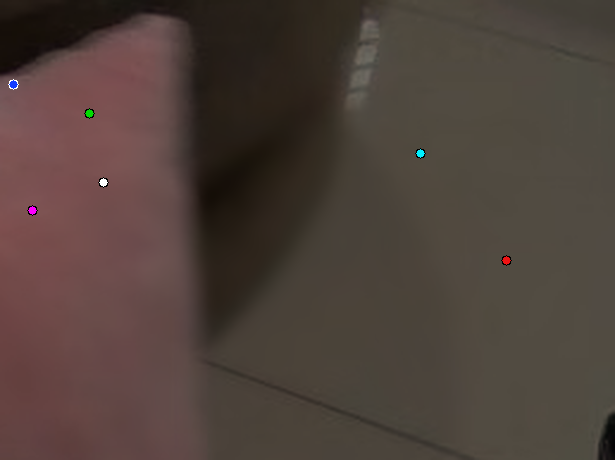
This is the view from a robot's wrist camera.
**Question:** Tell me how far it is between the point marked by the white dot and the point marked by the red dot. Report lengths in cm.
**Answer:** 56.1

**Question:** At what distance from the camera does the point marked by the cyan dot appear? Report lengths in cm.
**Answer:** 92.6

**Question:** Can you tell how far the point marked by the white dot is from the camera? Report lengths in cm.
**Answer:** 34.1

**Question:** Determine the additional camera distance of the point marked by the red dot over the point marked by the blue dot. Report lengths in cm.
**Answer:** 50.1

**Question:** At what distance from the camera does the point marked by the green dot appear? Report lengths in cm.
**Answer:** 34.8

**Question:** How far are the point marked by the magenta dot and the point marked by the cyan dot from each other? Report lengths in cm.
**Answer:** 63.9

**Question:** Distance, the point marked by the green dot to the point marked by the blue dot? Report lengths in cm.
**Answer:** 2.9

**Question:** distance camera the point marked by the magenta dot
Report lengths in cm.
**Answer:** 32.0

